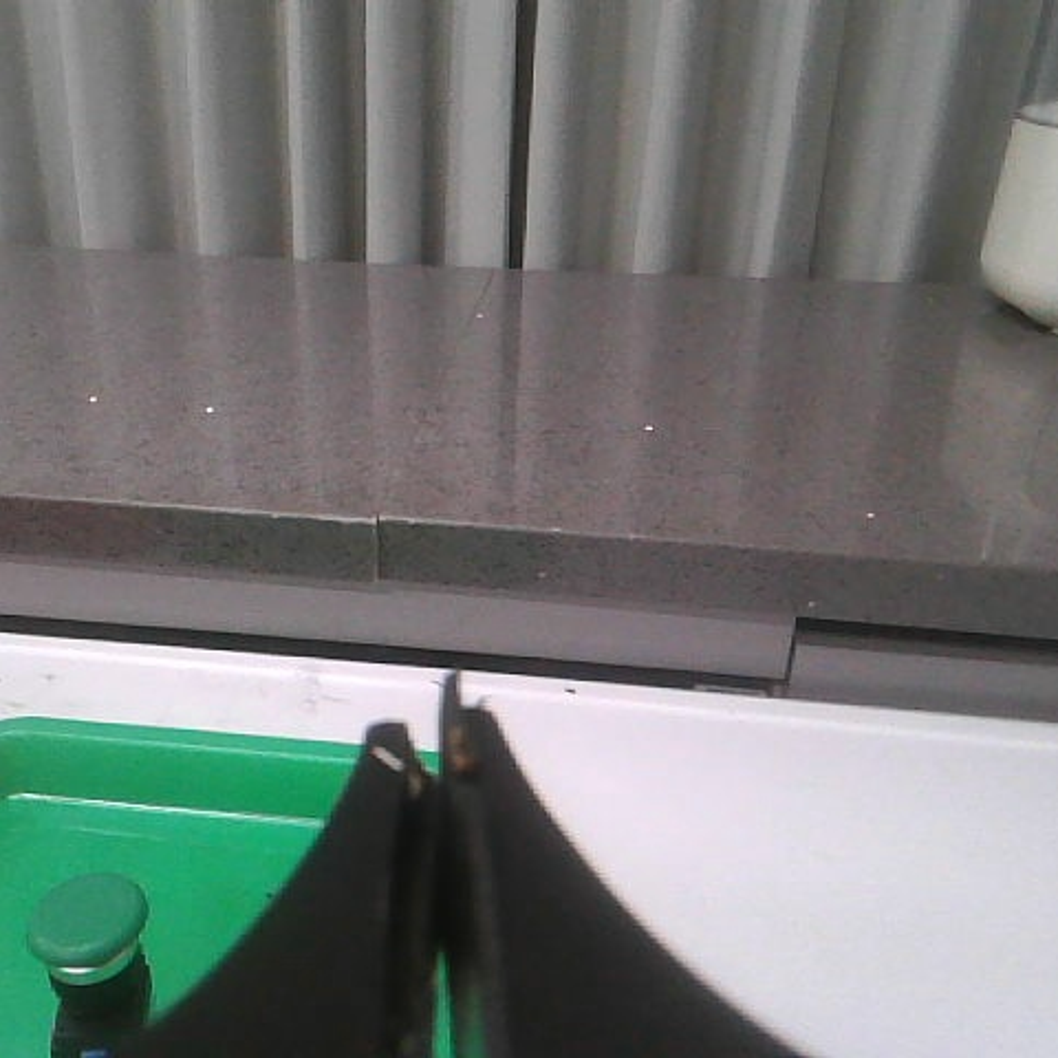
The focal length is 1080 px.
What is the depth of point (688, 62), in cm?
105.9
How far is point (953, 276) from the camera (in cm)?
108.1
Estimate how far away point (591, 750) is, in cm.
55.4
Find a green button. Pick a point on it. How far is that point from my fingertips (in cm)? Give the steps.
Where the fingertips would meet: pixel (441, 801), depth ≈ 11.7 cm
Green button: pixel (84, 926), depth ≈ 34.7 cm
Forward = object depth − fingertip depth = 34.7 − 11.7 = 23.0 cm
Right of the fingertips ≈ -10.7 cm
Down from the fingertips ≈ 10.2 cm
Straight-line distance = √(forward² + right² + down²) = √(23.0² + (-10.7)² + 10.2²) = 27.3 cm
